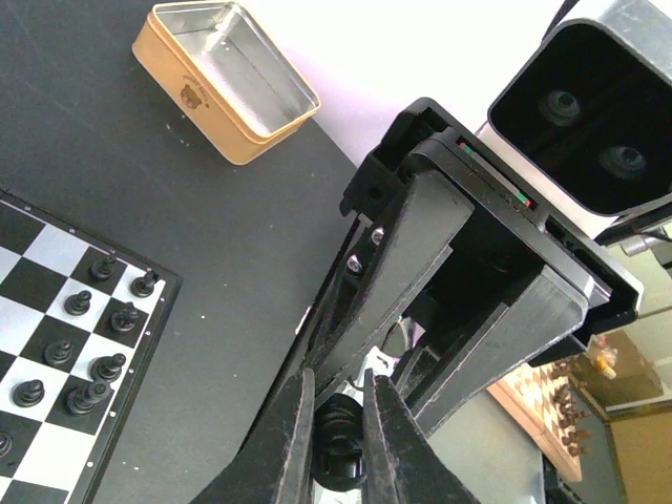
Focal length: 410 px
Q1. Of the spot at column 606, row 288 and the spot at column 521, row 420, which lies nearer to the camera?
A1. the spot at column 606, row 288

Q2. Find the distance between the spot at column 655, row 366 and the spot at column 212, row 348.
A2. about 3.246 metres

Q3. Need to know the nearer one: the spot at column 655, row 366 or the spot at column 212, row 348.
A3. the spot at column 212, row 348

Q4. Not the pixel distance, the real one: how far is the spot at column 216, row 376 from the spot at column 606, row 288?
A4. about 0.315 metres

